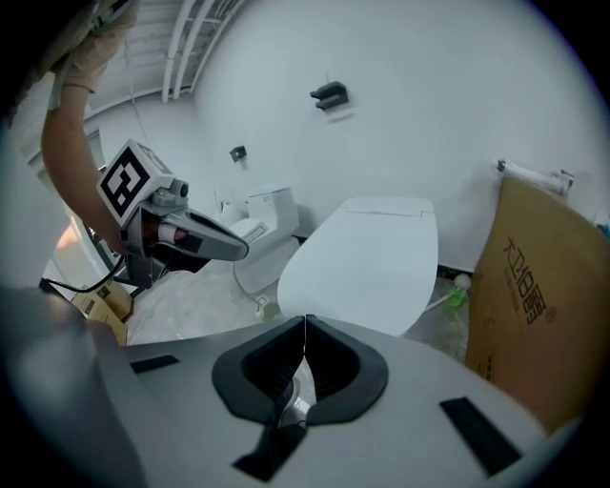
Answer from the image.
Q: So how far away from us is the lid located at (367, 267) in this picture (mm)?
A: Approximately 314mm.
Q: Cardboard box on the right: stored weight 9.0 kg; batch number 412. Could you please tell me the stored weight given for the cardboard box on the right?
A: 9.0 kg
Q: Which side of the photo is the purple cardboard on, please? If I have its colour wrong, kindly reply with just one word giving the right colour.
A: Brown
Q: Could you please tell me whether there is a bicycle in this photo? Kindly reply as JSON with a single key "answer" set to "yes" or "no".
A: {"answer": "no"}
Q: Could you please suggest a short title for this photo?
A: Handheld grippers in a bathroom showroom
